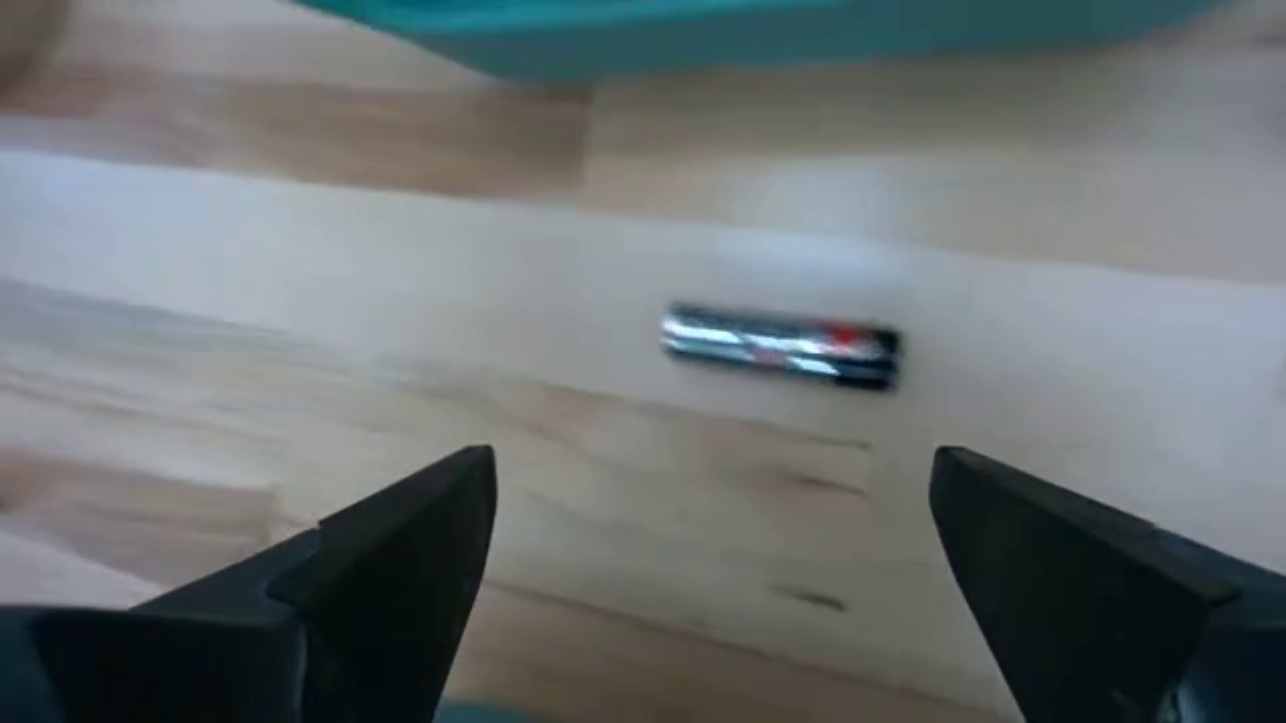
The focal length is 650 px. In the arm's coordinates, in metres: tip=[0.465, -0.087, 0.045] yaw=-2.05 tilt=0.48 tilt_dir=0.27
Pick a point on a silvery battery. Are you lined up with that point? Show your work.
Silvery battery: at (780, 346)
Where the gripper would land: (759, 443)
Error right in the picture ~ 0.005 m
Error up in the picture ~ 0.022 m
Picture right, in the arm's axes = (cos(yaw), sin(yaw)) = (cos(-2.05), sin(-2.05)) = (-0.461, -0.887)
Picture up, in the arm's axes = (-sin(yaw), cos(yaw)) = (0.887, -0.461)
Move = error right * picture right + error up * picture up = 0.005 * (-0.461, -0.887) + 0.022 * (0.887, -0.461) = (0.017, -0.015) m
Target = tip + move = (0.465, -0.087) + (0.017, -0.015) = (0.482, -0.102) m
Distance to move = sqrt(0.017**2 + (-0.015)**2) = 0.023 m
Lined up (within 0.02 m)? 0.023 >= 0.02, so no
